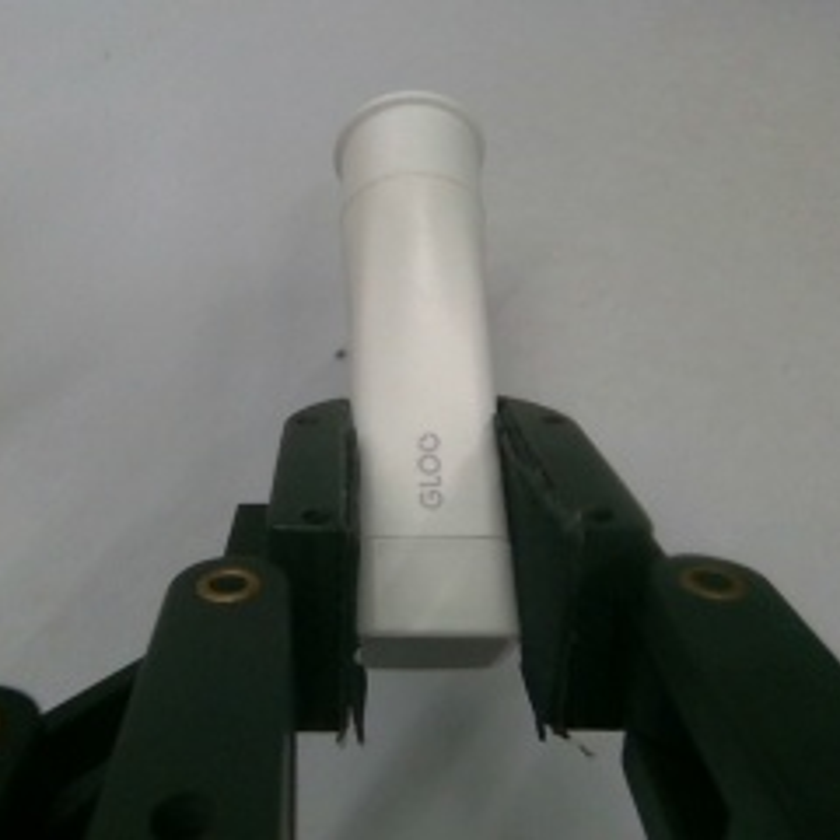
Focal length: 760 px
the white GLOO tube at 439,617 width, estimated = 1.7 centimetres.
